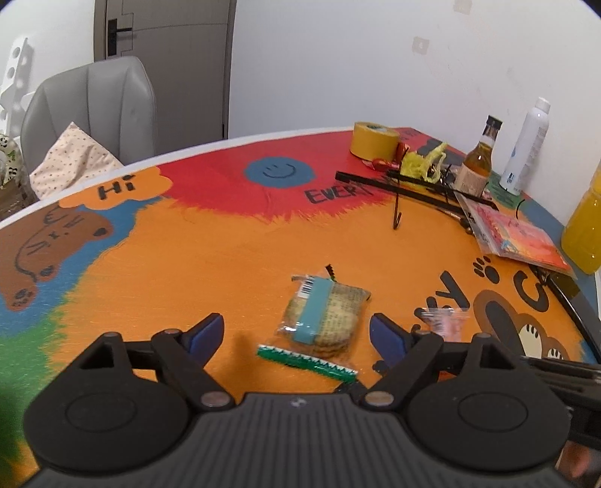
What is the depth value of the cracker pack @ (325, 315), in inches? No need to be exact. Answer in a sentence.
The camera sees the cracker pack @ (325, 315) at a depth of 7 in.
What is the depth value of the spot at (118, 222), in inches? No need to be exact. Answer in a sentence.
The camera sees the spot at (118, 222) at a depth of 10 in.
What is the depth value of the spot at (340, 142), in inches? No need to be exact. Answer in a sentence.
The camera sees the spot at (340, 142) at a depth of 19 in.
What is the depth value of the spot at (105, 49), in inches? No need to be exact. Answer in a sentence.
The camera sees the spot at (105, 49) at a depth of 38 in.
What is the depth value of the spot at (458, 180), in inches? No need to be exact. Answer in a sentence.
The camera sees the spot at (458, 180) at a depth of 15 in.
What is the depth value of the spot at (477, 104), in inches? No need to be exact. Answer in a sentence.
The camera sees the spot at (477, 104) at a depth of 22 in.
